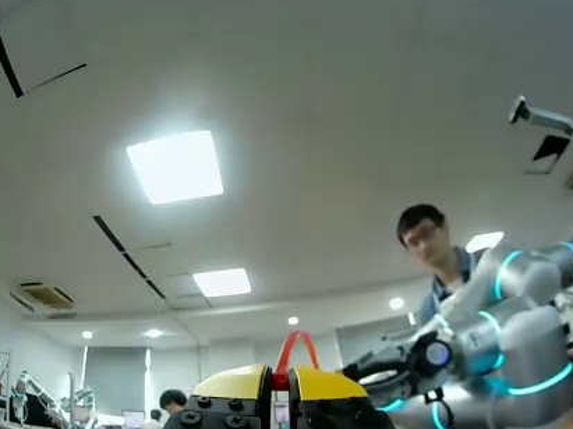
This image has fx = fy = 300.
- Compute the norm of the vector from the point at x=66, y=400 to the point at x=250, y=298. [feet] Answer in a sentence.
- The vector from the point at x=66, y=400 to the point at x=250, y=298 has a length of 9.1 feet.
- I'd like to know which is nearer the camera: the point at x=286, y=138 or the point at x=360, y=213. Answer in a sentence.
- Comparing how far the point at x=286, y=138 and the point at x=360, y=213 are from the camera, the nearer is the point at x=286, y=138.
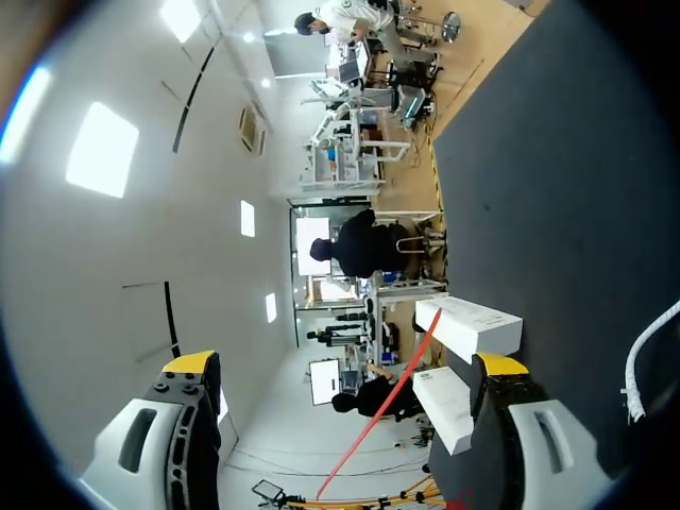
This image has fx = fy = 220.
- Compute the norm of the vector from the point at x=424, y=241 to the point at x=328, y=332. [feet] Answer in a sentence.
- The vector from the point at x=424, y=241 to the point at x=328, y=332 has a length of 9.8 feet.
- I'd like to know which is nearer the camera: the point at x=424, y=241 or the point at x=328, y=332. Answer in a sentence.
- Comparing how far the point at x=424, y=241 and the point at x=328, y=332 are from the camera, the nearer is the point at x=424, y=241.
